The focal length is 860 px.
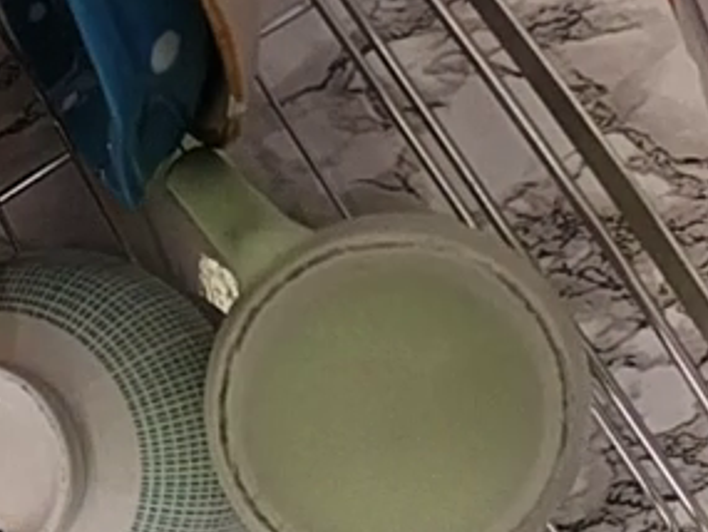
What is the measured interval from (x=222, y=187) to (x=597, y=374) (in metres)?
0.143

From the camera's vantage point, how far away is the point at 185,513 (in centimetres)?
19.9

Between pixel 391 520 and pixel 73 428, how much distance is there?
3.36 inches

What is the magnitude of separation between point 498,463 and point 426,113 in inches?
6.30

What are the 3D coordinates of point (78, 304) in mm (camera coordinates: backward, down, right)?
(-202, 10, -67)

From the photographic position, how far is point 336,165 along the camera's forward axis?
0.268 meters

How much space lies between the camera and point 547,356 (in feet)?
0.431

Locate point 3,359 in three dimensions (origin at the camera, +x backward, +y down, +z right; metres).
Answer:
(-0.187, 0.023, -0.080)

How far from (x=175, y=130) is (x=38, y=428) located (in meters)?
0.072

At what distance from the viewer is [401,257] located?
0.446ft

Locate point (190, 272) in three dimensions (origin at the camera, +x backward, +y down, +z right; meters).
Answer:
(-0.265, 0.002, -0.051)

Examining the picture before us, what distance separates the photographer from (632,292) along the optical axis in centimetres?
25.9

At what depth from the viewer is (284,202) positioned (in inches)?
10.53

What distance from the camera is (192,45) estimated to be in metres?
0.146

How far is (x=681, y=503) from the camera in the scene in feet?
0.827

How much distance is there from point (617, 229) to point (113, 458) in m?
0.166

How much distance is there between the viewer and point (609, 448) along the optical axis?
0.255m
